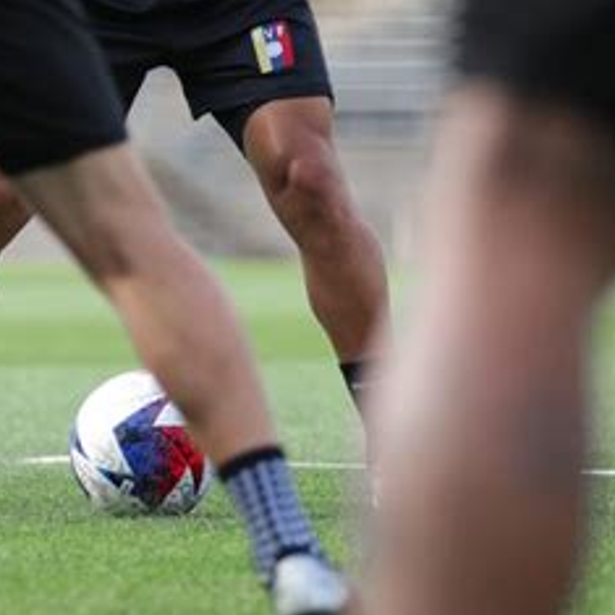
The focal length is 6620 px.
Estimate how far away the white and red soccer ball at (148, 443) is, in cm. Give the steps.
Opposite edges: (140, 370), (140, 515)
True size ~ 30.1 cm
Apparent size = 515 - 370 = 145 px
Distance = focal length * true size / apparent size = 6620 * 30.1 / 145 = 1374.2 cm
